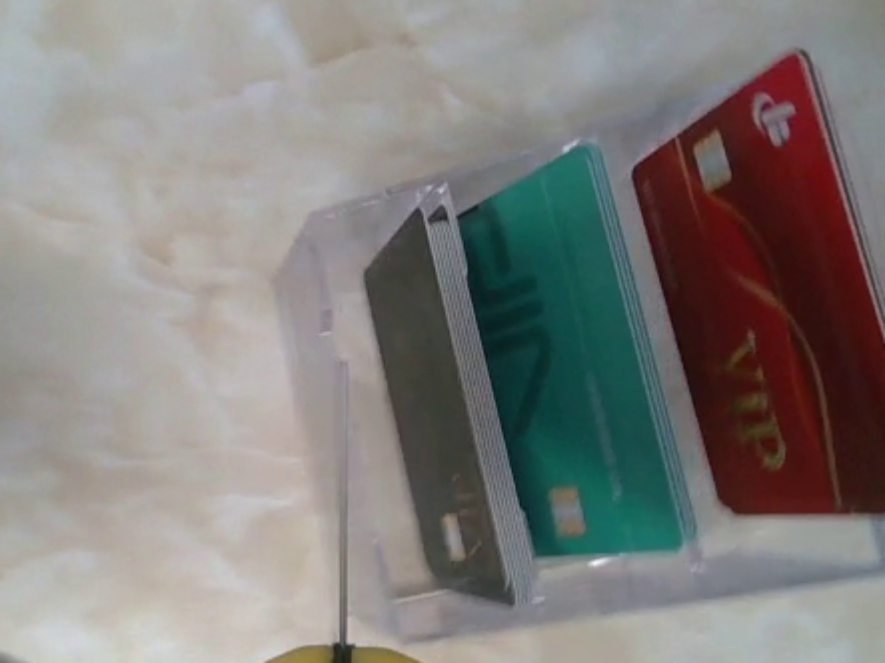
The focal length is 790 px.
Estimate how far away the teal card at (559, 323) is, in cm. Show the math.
Physical size ≈ 8.6 cm
Endpoints: (523, 177), (617, 551)
Size in pixels = sqrt((617 - 523)^2 + (551 - 177)^2) = 386 px
Depth = focal length * physical size / size in pixels = 790 * 8.6 / 386 = 17.6 cm
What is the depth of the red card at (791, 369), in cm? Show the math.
Physical size ≈ 8.6 cm
Endpoints: (716, 108), (833, 511)
Size in pixels = sqrt((833 - 716)^2 + (511 - 108)^2) = 420 px
Depth = focal length * physical size / size in pixels = 790 * 8.6 / 420 = 16.2 cm
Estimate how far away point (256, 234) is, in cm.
23.7
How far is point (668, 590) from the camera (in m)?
0.213
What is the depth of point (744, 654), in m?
0.210
